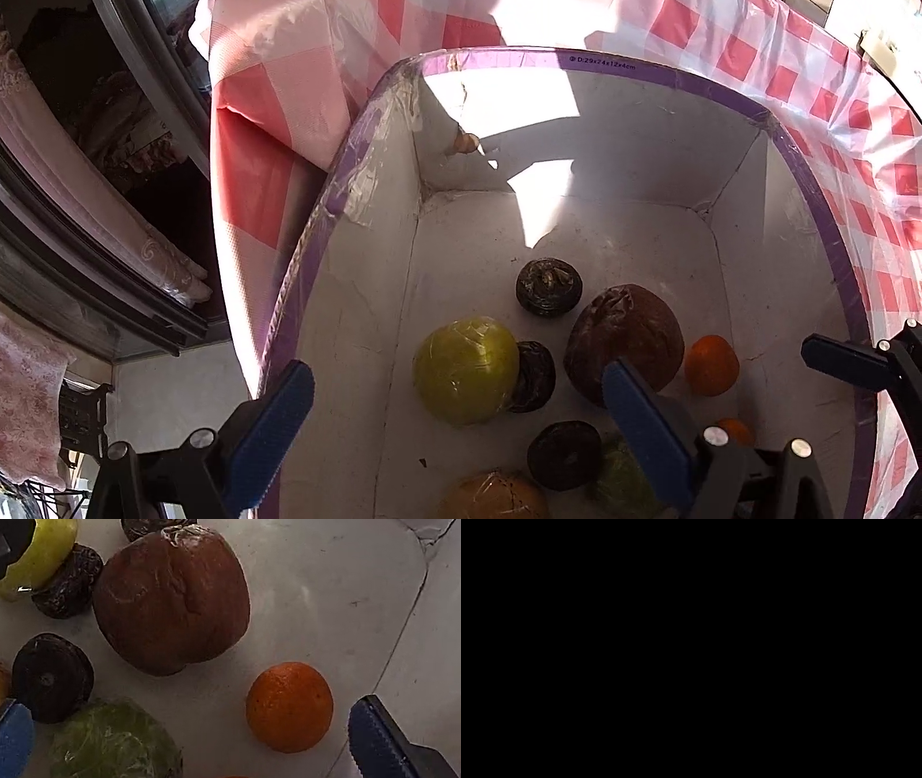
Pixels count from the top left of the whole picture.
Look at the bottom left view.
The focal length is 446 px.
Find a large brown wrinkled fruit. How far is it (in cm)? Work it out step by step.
Pixel: (172, 603)
Edges: (99, 627), (243, 573)
Apparent span = √((243 − 99)² + (627 − 573)²) = 154 px
Actual span ≈ 6.4 cm
Distance from the camera = focal length × actual span ÷ apparent span = 446 × 6.4 ÷ 154 = 18.5 cm
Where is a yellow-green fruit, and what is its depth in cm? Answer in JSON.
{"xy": [46, 541], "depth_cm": 20.8}
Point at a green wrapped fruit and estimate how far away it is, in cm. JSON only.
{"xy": [116, 765], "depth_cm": 16.4}
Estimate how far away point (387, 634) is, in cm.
21.6
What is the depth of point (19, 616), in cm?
23.1
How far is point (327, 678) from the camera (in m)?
0.208
